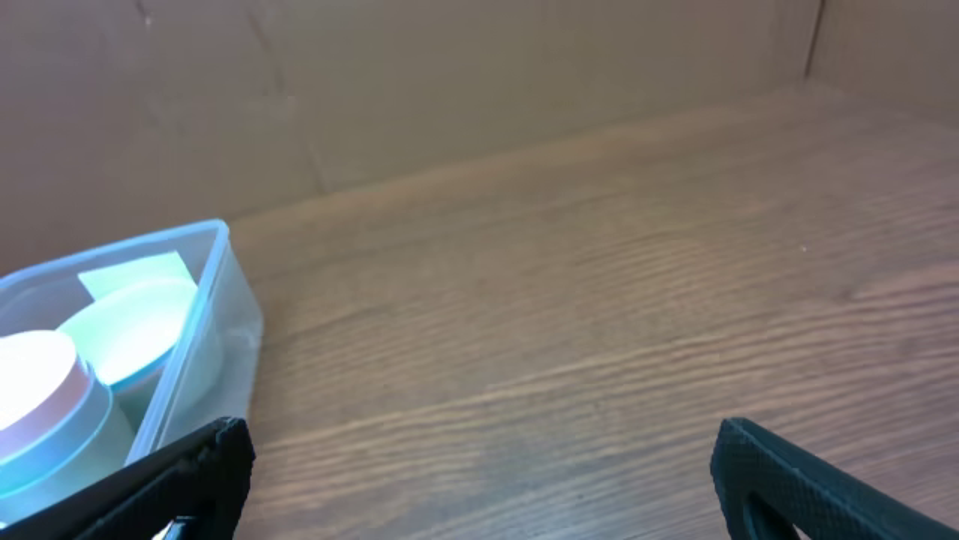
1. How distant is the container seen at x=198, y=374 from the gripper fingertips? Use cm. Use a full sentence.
The straight-line distance between the gripper tips and the container seen at x=198, y=374 is 26.6 cm.
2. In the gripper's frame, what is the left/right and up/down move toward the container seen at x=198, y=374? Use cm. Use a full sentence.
To line the gripper up with the container seen at x=198, y=374 in its own frame, it should move 17.2 cm left and 11.2 cm down.
